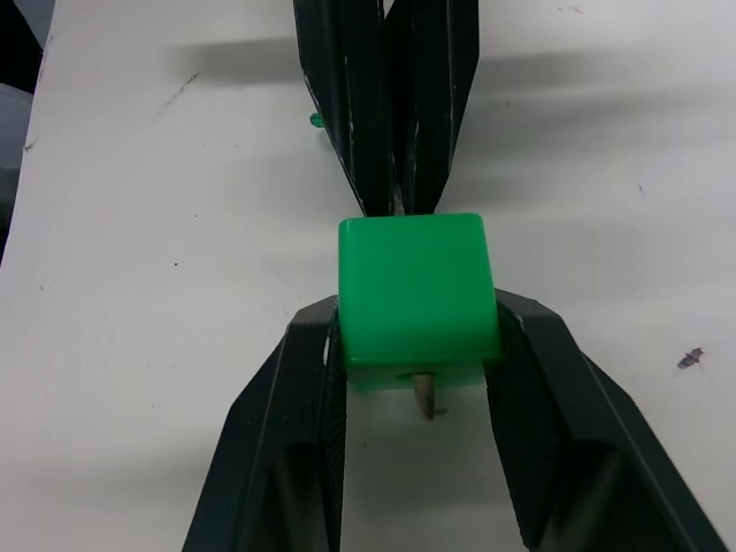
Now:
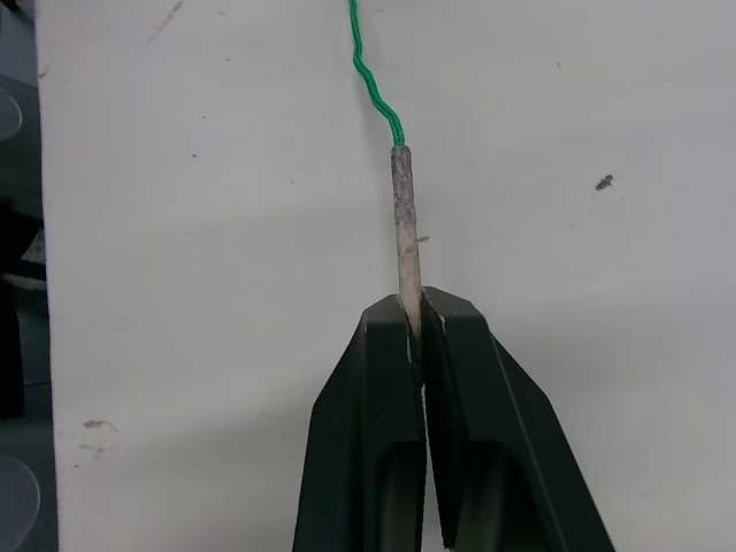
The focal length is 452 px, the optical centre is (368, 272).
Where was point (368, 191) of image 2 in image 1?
hidden
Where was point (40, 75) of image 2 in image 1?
[27, 147]
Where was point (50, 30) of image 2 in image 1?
[52, 94]
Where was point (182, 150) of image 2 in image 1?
[167, 250]
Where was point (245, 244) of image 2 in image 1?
[219, 384]
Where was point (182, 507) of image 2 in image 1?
out of view
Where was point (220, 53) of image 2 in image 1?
[231, 134]
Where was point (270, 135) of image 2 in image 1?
[272, 243]
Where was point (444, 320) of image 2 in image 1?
on the gripper
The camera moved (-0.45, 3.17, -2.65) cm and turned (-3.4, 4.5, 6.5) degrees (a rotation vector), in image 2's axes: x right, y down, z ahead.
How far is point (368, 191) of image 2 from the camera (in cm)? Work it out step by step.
In image 1: hidden, so can't triangulate
Estimated depth ≈ 13.3 cm
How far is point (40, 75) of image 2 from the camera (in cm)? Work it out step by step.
In image 1: (27, 147)
Lens distortion: small
Corrected for the turn = (27, 147) rotated by (3.4, -4.5, -6.5) degrees = (-54, 153)
Parallax in x = -54 - 40 = -94 px
Pixels from centre = -54 - 368 = -422 px
Depth = (focal length * move right - pixels from centre * move ahead) / parallax = (452 * (-0.45) - (-422) * (-2.65)) / (-94) = (-203.4 - 1118.3) / (-94) = -1321.7 / (-94) = 14.1 cm
